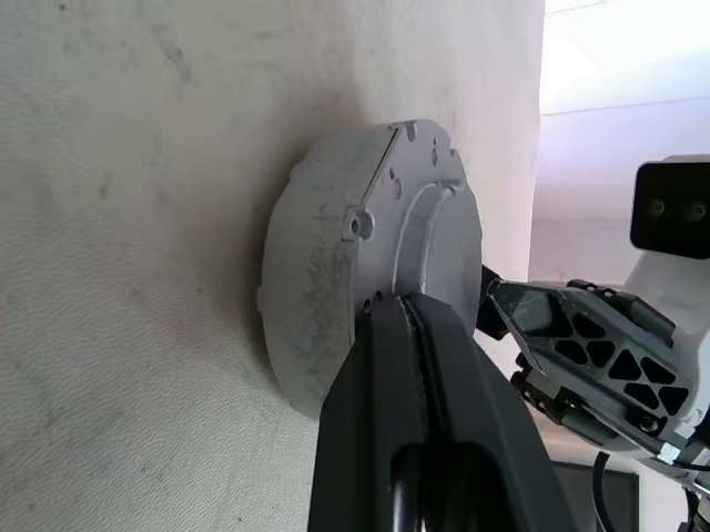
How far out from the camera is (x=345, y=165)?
0.105 m

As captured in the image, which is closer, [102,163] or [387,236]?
[102,163]

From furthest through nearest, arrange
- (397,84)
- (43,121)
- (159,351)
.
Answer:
(397,84), (159,351), (43,121)

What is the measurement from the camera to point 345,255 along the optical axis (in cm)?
9.2

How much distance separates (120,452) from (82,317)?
0.092 ft

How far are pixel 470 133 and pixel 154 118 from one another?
23.6 centimetres

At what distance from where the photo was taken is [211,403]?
0.333 feet

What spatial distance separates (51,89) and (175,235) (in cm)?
3.2

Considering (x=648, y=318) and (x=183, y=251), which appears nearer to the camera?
(x=183, y=251)

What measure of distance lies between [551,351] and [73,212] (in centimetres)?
12.7

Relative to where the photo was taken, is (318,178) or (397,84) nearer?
(318,178)

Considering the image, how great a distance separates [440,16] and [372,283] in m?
0.183

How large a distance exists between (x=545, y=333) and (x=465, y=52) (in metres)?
0.196

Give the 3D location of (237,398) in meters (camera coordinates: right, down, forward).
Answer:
(-0.029, 0.032, 0.109)

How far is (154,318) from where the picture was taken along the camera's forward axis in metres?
0.087

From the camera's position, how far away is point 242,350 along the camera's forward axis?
0.108 metres

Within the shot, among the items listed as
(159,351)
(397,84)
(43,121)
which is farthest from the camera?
(397,84)

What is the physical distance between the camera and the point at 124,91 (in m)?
0.078

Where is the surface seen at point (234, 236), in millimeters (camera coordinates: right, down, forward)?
(-28, -8, 102)

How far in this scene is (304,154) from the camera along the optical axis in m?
0.126

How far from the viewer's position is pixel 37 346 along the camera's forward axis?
0.226 feet

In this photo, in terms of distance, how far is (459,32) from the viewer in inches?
9.77

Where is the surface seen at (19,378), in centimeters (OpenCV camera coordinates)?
(-5.2, 1.7, 6.7)
